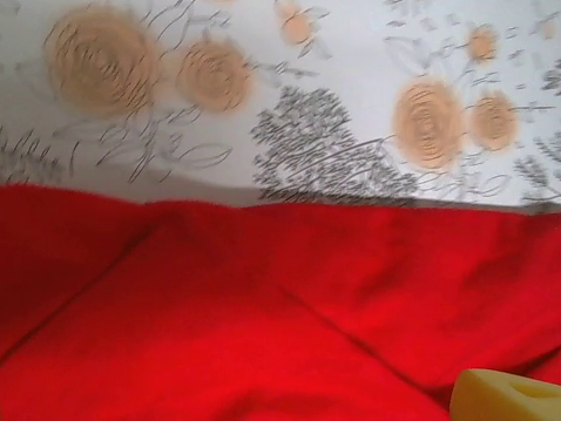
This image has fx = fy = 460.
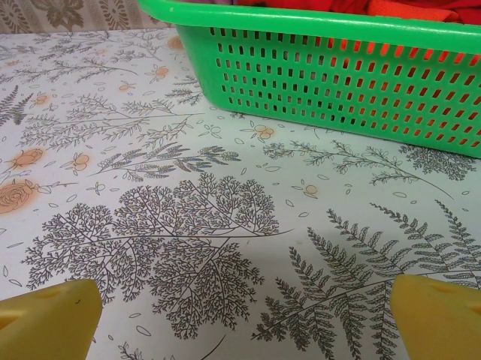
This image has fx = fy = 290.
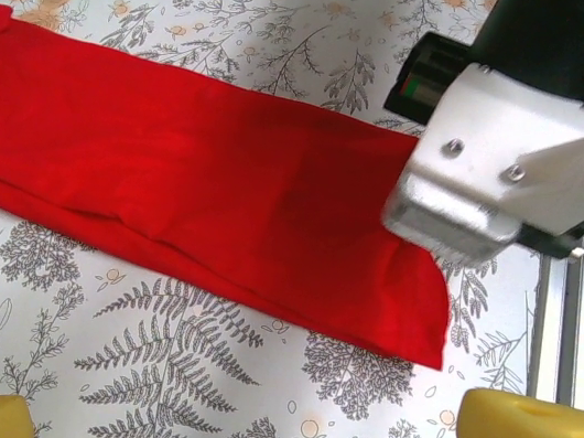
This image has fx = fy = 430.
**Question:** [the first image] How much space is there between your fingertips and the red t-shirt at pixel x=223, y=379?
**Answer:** 6.3 cm.

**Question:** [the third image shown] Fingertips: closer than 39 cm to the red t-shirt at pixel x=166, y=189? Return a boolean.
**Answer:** True

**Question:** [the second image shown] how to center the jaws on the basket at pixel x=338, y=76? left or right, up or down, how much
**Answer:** Right by 6.1 cm / up by 5.3 cm.

